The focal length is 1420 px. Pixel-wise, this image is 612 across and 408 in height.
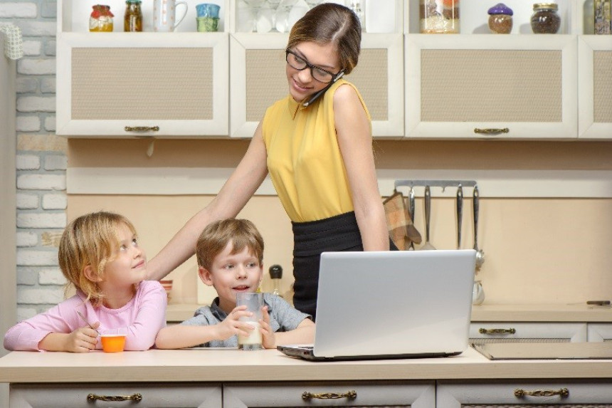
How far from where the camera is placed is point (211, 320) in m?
3.19

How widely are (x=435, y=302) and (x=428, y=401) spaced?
0.17 meters

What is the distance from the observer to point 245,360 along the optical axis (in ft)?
8.26

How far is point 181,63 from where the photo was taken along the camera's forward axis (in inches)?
211

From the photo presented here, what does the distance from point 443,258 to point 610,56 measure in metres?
3.22

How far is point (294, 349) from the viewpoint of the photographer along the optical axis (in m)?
2.56

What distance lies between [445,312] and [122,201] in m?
3.50

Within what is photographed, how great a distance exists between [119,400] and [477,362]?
0.62 meters

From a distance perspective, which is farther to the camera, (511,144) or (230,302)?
(511,144)

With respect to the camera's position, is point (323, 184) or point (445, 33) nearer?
point (323, 184)

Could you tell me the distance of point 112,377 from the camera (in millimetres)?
2416

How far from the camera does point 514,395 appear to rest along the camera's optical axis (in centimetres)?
249

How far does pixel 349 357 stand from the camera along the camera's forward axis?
252cm

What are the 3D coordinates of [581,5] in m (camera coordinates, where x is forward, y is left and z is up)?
(5.68, -1.10, 0.80)

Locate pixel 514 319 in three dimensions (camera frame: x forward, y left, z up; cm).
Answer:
(519, -76, -42)

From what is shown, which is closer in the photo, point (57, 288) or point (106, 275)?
point (106, 275)

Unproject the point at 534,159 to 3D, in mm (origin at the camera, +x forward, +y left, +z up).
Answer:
(5973, -964, 189)

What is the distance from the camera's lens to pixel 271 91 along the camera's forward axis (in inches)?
212

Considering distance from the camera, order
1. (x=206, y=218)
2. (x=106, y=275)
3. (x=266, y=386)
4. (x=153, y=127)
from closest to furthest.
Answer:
(x=266, y=386) < (x=106, y=275) < (x=206, y=218) < (x=153, y=127)

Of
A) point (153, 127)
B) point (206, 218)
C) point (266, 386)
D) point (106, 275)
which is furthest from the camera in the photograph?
point (153, 127)

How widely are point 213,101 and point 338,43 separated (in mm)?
2161

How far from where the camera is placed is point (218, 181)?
588 centimetres

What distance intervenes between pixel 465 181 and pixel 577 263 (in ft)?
1.98
